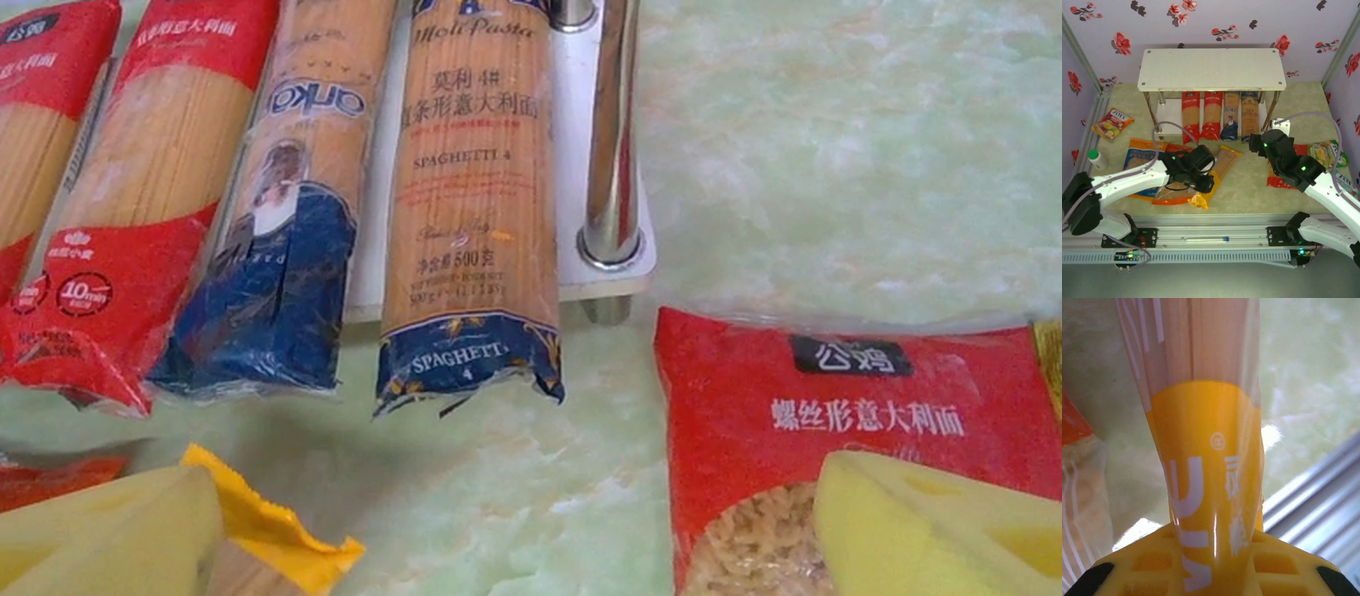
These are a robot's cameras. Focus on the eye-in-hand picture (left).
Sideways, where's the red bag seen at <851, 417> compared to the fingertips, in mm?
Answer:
right by 143 millimetres
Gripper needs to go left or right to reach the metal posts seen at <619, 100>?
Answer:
right
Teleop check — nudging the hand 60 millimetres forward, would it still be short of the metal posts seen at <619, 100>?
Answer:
yep
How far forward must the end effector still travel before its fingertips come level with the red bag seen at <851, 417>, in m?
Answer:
0.155 metres
